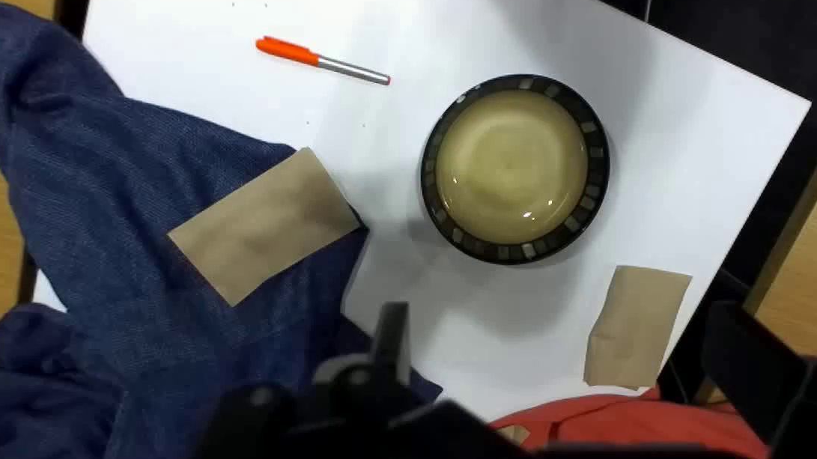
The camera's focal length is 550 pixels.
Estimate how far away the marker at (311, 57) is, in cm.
54.6
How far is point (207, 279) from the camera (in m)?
0.57
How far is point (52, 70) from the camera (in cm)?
54.0
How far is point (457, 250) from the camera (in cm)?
65.8
